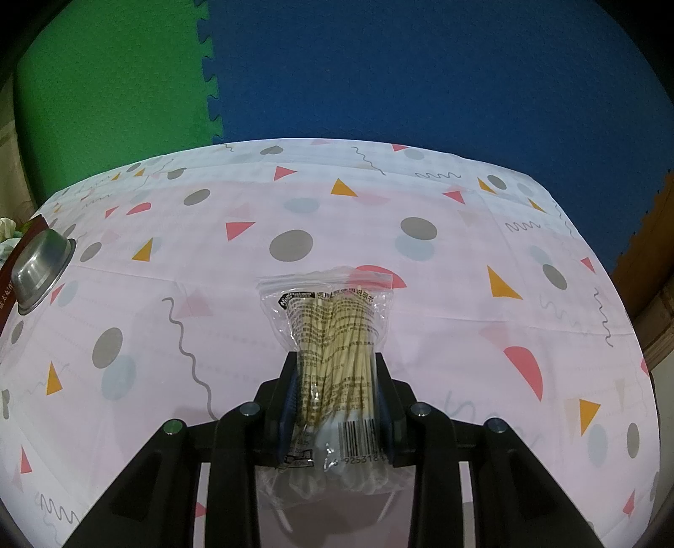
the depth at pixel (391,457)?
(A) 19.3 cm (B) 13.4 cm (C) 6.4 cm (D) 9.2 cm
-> (C)
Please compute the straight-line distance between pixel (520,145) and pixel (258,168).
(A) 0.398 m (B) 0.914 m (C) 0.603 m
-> (A)
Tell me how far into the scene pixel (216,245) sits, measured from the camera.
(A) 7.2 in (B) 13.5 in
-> (A)
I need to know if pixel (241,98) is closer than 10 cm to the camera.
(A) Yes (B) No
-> (B)
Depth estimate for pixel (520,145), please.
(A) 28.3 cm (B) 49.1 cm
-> (A)
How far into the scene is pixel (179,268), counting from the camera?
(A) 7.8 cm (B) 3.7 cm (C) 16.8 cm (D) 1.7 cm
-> (C)
